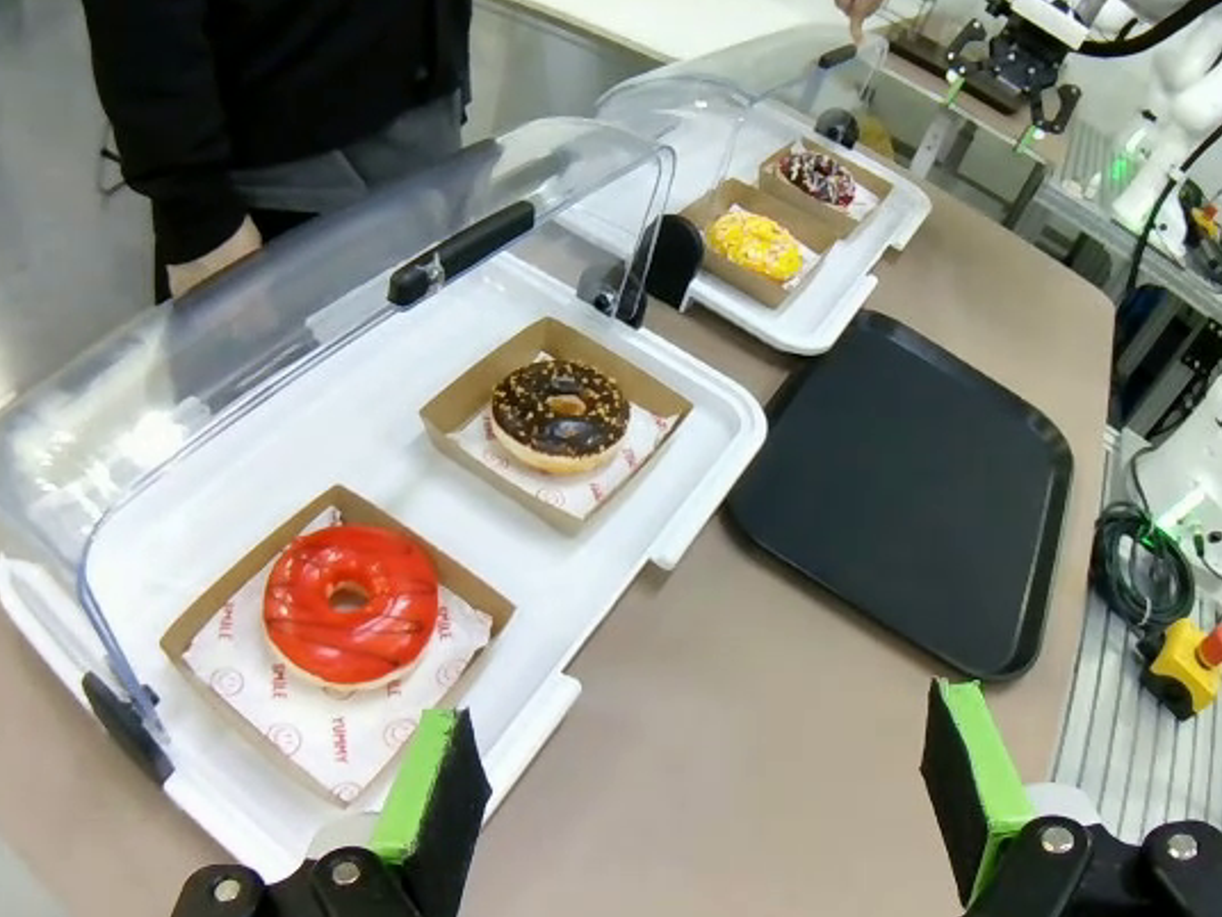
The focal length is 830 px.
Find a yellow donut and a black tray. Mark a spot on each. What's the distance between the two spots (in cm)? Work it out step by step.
Yellow donut: at (755, 242), depth ~ 75.1 cm
Black tray: at (908, 482), depth ~ 64.1 cm
Gap in the image plane ~ 24.7 cm
Depth gap = 75.1 - 64.1 = 11.0 cm
Distance = sqrt(gap in the image plane**2 + depth gap**2) = sqrt(24.7**2 + 11.0**2) = 27.0 cm
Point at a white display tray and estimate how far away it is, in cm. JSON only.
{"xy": [345, 425], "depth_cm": 52.1}
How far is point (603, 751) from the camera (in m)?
0.43
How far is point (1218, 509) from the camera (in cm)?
87.5
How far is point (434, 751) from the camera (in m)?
0.12
